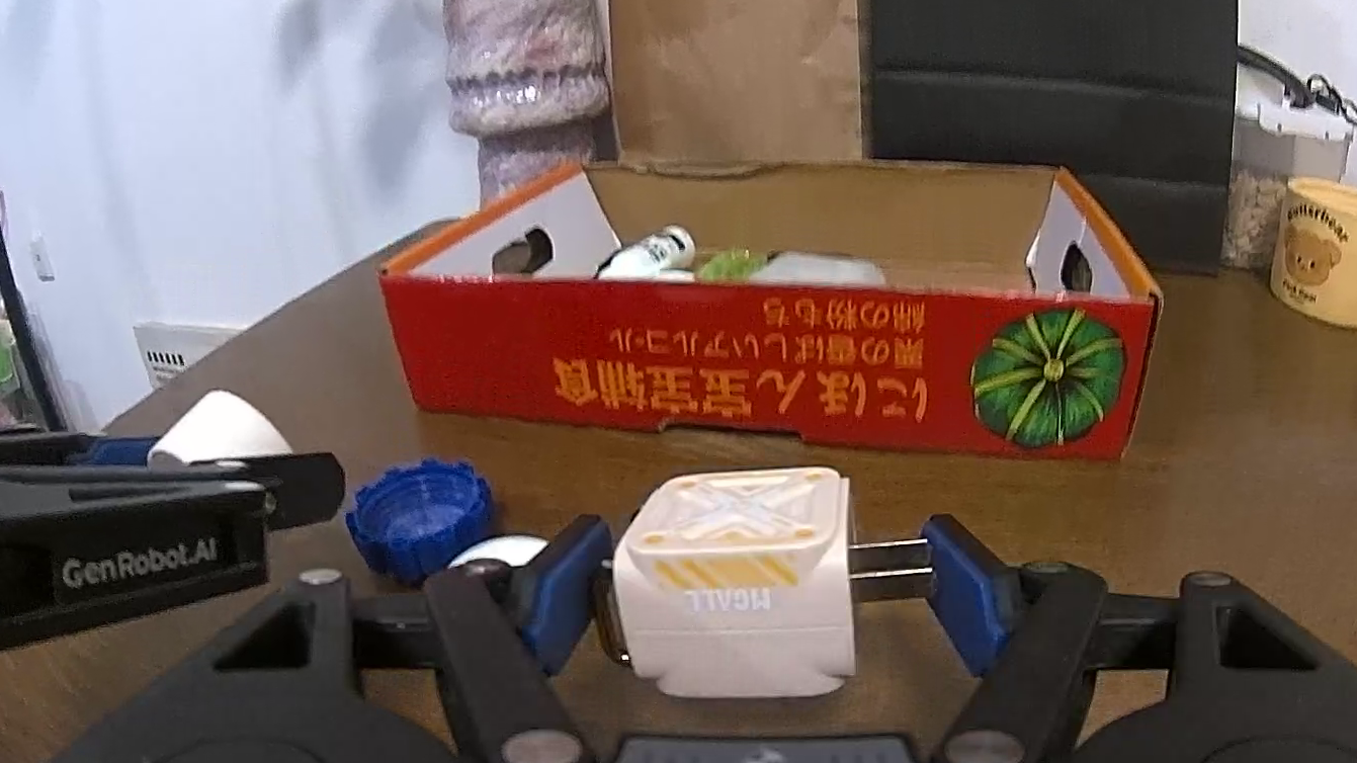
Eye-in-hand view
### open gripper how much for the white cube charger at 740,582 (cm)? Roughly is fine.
approx. 4 cm

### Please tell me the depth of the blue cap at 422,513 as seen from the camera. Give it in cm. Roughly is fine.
approx. 24 cm

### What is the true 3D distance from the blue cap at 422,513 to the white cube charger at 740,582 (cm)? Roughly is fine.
approx. 18 cm

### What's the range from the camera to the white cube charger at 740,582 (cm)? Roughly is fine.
approx. 12 cm

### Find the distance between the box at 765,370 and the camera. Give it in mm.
approx. 289 mm

